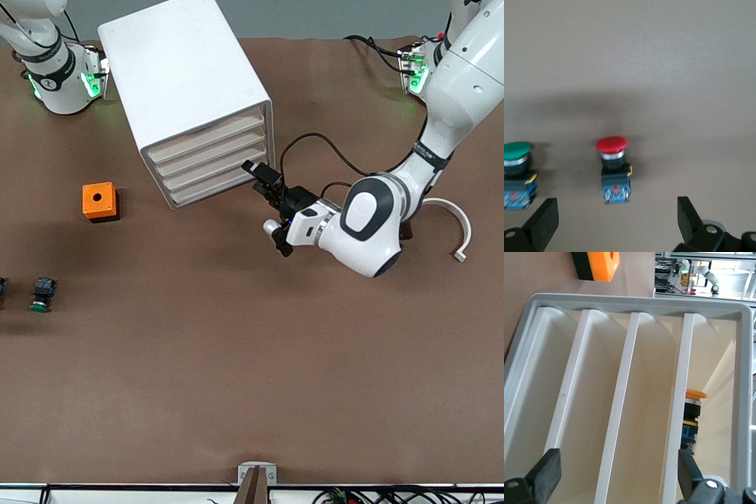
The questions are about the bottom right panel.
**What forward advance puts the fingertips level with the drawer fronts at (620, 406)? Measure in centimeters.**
It's 8.7 cm.

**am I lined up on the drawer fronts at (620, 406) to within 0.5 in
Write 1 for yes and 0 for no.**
0

